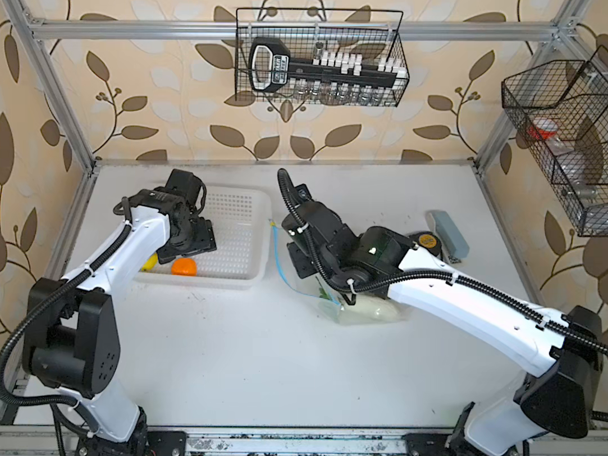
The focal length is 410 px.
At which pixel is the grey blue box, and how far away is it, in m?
(453, 239), 0.989 m
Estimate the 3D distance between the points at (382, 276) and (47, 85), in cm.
94.0
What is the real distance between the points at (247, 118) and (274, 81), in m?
0.264
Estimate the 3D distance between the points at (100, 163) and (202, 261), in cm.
51.2
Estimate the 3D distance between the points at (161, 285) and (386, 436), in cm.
57.5
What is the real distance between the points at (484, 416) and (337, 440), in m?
0.291
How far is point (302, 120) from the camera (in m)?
1.149
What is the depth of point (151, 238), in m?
0.589
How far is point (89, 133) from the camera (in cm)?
119.1
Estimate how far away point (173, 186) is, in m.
0.724
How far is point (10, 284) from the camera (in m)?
0.900
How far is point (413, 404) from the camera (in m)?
0.809
